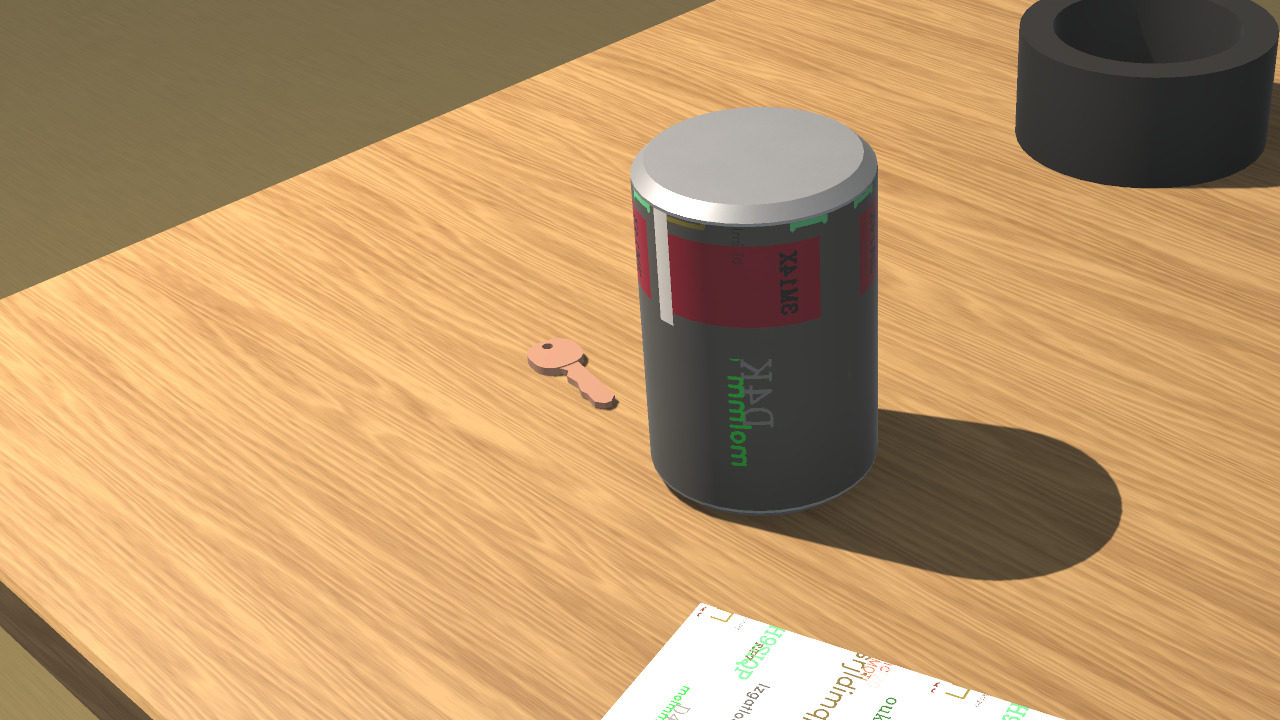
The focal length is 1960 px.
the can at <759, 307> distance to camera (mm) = 571
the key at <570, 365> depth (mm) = 694
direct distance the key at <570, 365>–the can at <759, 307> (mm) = 137
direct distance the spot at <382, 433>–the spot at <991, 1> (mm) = 438
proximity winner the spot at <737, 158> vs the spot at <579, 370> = spot at <737, 158>
